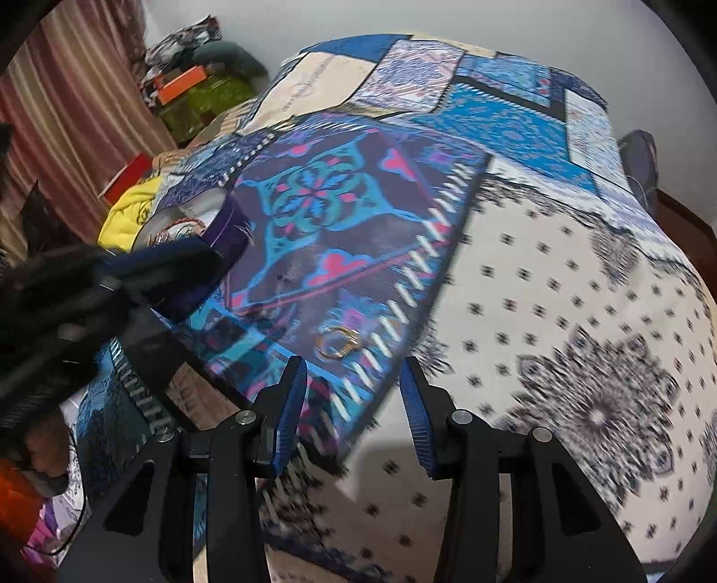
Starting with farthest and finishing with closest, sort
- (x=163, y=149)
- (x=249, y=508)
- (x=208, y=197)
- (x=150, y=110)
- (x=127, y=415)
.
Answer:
(x=163, y=149), (x=150, y=110), (x=208, y=197), (x=127, y=415), (x=249, y=508)

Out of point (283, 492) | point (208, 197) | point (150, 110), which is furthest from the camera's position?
point (150, 110)

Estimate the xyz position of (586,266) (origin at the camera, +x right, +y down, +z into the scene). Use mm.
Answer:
(144, -18, 121)

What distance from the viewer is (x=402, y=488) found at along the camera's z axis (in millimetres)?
103

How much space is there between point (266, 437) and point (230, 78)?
180.0 centimetres

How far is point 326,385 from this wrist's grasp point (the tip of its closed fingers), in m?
0.016

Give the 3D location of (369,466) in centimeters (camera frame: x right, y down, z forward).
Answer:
(0.9, 7.7, 10.9)

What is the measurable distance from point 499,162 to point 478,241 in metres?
0.096

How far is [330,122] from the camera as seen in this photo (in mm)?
236

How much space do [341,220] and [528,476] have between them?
16.0 cm

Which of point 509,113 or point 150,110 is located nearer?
point 509,113

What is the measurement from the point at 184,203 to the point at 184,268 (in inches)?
5.18

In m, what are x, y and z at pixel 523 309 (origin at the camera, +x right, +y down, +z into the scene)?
(0.094, 0.007, 0.128)

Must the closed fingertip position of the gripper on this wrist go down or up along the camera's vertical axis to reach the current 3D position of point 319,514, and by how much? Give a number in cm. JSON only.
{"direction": "down", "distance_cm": 6.3}

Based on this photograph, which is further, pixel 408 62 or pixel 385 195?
pixel 408 62

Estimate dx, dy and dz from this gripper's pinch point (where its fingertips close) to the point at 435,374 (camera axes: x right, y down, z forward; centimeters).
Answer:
(4.2, 0.2, 0.1)

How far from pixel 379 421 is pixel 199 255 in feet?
0.356

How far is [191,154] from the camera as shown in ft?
1.235

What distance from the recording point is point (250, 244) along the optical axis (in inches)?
7.39

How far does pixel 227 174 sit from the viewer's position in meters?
0.233

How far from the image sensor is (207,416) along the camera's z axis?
0.130 metres

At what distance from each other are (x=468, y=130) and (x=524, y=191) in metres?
0.205

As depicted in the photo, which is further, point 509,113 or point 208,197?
point 509,113

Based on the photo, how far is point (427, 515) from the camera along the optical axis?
90 mm

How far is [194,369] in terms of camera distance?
14.5 centimetres

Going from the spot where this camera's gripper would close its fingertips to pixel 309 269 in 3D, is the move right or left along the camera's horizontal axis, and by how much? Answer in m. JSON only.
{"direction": "left", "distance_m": 0.025}

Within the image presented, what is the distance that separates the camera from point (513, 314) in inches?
5.10
